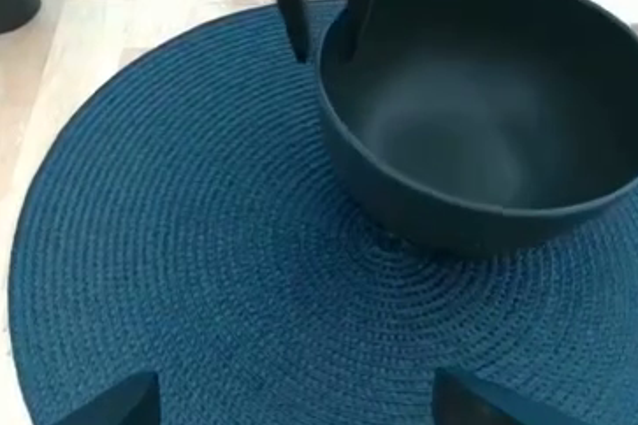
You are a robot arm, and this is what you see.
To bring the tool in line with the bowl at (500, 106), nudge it right.
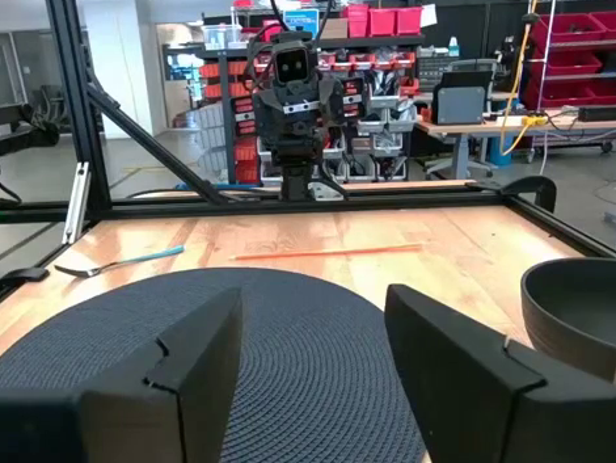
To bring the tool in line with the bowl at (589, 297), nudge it right.
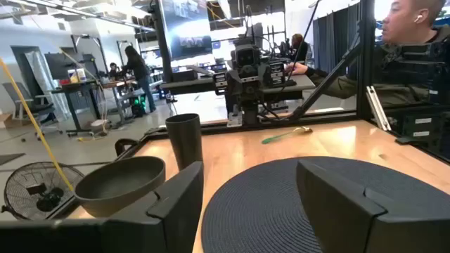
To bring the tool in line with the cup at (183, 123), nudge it left.
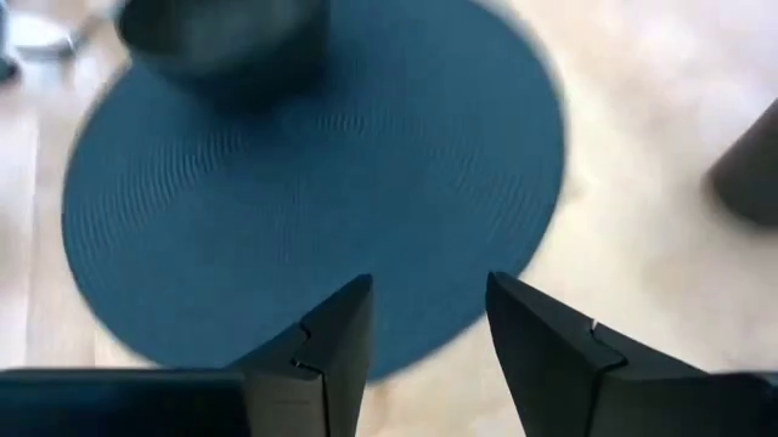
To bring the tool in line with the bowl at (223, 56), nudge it left.
